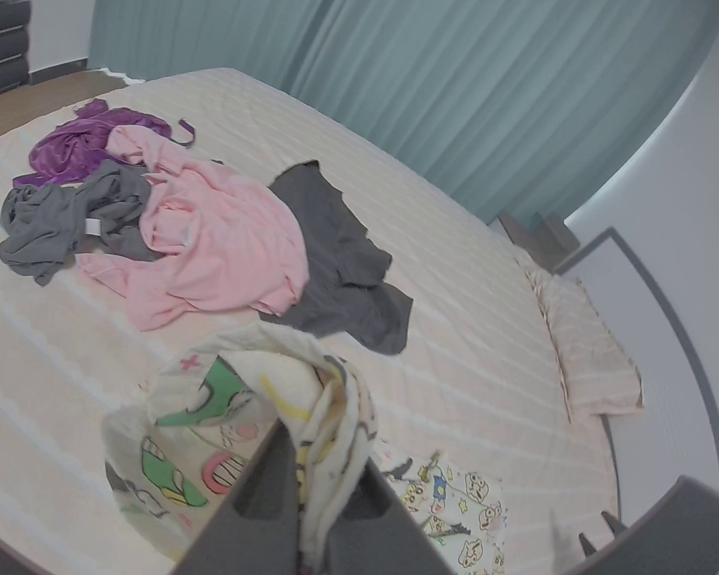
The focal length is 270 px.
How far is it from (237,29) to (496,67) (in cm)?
129.7

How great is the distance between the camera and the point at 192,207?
30.5cm

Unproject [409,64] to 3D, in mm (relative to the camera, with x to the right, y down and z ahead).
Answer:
(278, -1032, 1053)

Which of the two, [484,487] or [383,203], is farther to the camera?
[383,203]

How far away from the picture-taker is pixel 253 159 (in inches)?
21.42

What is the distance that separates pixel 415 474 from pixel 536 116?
1608mm

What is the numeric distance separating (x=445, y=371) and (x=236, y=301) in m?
0.386

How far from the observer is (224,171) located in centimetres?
39.1

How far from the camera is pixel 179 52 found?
3.259 ft

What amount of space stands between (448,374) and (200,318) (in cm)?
42.8

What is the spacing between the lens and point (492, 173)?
1400 millimetres

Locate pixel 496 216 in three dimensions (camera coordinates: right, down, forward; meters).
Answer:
(0.882, -0.437, 1.638)

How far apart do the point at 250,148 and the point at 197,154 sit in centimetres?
15.0

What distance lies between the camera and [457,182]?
1458 millimetres

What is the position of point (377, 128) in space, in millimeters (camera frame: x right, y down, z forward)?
(115, -816, 1289)

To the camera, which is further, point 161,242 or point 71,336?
point 161,242

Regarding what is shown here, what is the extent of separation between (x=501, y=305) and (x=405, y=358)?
19.89 inches

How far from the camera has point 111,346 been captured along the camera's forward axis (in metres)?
0.215

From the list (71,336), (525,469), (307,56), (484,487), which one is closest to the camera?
(71,336)

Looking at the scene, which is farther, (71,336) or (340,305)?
(340,305)

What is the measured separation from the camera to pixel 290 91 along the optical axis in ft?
3.818

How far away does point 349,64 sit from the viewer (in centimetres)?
106.8

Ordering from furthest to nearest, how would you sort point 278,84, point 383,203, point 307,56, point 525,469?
point 278,84
point 307,56
point 383,203
point 525,469
